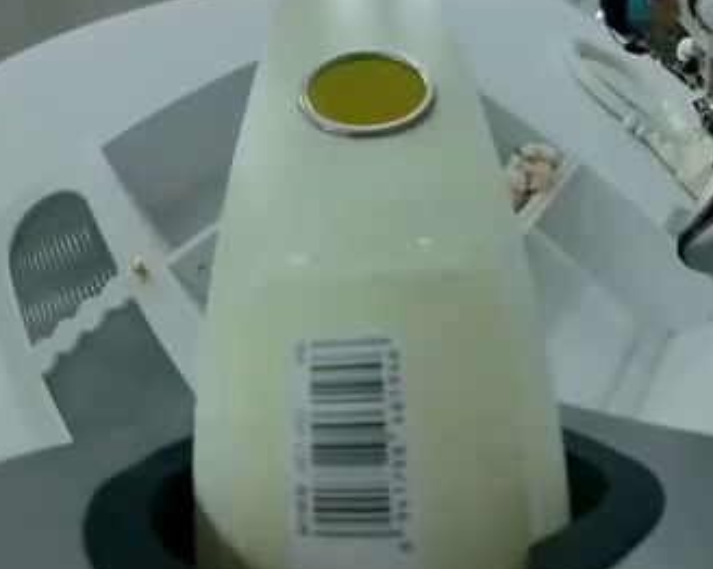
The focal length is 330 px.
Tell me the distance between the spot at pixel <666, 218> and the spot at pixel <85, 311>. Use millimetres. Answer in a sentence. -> The vector from the spot at pixel <666, 218> to the spot at pixel <85, 311> has a length of 1398 mm.
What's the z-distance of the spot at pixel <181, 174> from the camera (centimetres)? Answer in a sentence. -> The spot at pixel <181, 174> is at a depth of 67.3 cm.
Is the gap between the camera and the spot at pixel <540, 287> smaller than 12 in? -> No
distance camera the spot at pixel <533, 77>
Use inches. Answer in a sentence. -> The spot at pixel <533, 77> lies at roughly 38.4 in from the camera.
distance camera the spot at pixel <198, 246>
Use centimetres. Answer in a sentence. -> Seen from the camera, the spot at pixel <198, 246> lies at a depth of 44.2 cm.
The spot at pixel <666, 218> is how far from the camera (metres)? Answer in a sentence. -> The camera sees the spot at pixel <666, 218> at a depth of 0.766 m.
